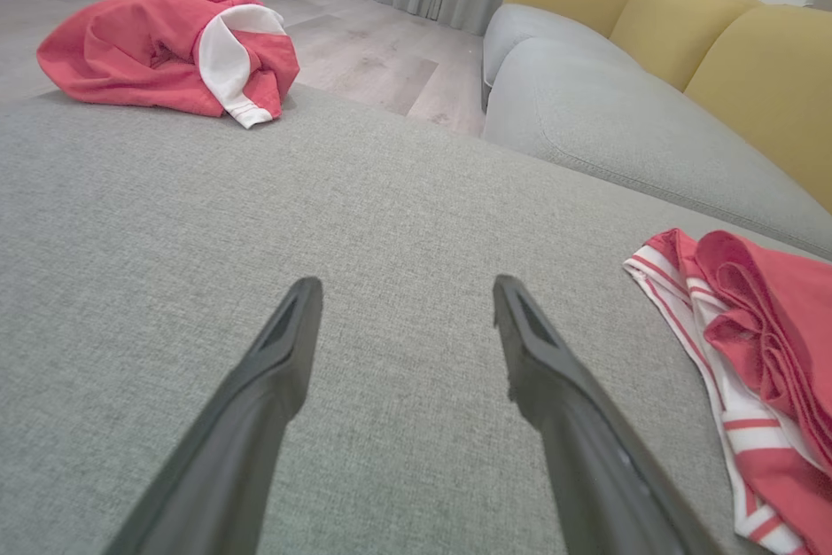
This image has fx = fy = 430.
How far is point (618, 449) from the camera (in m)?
0.062
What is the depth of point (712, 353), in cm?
21.4
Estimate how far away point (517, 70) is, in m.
1.125
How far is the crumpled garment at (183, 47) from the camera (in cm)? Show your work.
True size ≈ 17.7 cm
Edges: (56, 28), (299, 66)
Size in the image = √((299 − 56)² + (66 − 28)²) = 246 px
Depth = focal length × true size / size in the image = 430 × 17.7 / 246 = 30.9 cm
